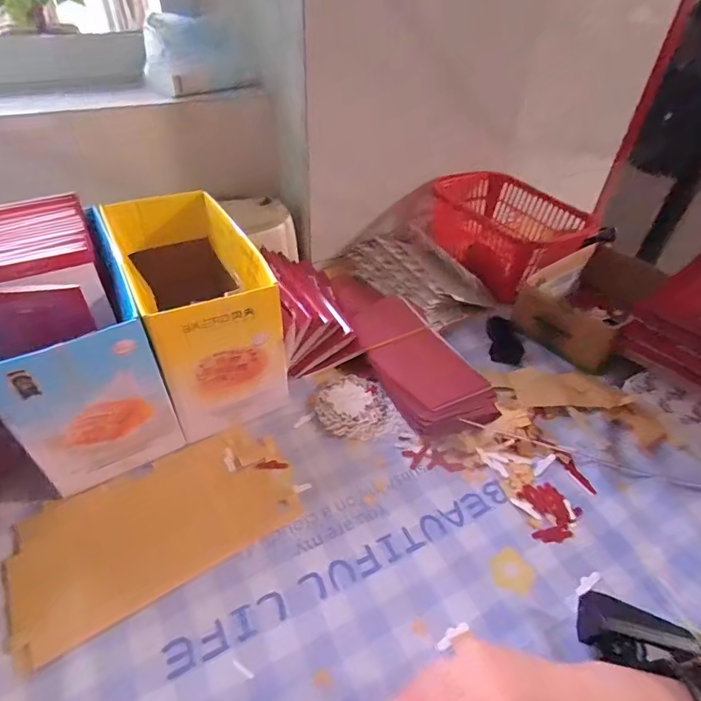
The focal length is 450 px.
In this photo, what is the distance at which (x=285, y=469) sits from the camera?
1.403 feet

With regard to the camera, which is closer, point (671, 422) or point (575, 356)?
point (671, 422)

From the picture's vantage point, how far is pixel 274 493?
40.9 centimetres

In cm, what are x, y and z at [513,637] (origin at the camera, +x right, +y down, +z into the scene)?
(12.0, 21.1, 33.0)

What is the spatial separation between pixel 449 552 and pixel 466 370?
0.709 feet

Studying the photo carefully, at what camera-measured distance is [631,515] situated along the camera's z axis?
1.308 ft

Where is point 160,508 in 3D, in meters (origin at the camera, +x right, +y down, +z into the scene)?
(-0.165, 0.138, 0.390)

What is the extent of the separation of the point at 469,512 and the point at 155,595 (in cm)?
26.5

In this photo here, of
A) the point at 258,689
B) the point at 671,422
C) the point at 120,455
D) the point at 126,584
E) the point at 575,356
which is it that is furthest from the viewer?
the point at 575,356

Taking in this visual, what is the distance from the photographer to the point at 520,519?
39.9 cm

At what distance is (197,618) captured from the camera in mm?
330

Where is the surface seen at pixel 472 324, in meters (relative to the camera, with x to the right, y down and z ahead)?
(0.157, -0.033, 0.578)

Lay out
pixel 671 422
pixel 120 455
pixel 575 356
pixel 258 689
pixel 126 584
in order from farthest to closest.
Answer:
1. pixel 575 356
2. pixel 671 422
3. pixel 120 455
4. pixel 126 584
5. pixel 258 689

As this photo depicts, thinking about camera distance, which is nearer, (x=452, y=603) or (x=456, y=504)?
(x=452, y=603)

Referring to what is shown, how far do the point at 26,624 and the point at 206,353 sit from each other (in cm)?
23.0

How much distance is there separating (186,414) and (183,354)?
75 millimetres

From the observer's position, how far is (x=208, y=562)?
0.360 m

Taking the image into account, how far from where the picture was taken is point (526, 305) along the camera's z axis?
0.575 m

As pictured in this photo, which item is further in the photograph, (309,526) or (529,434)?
(529,434)

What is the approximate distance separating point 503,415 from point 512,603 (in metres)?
0.176

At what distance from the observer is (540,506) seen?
0.407 metres

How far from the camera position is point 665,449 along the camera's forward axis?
45.0 centimetres

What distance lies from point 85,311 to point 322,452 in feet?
0.789
